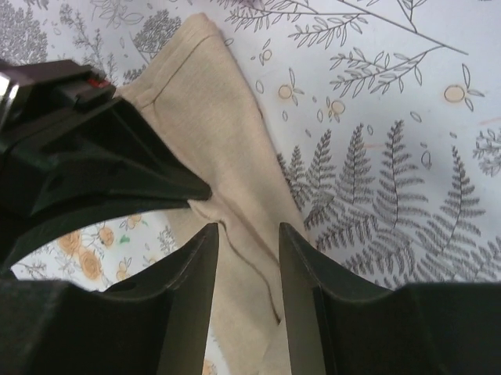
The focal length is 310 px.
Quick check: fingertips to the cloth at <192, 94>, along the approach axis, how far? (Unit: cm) 10.2 cm
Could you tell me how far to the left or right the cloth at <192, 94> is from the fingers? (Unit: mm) left: 39 mm
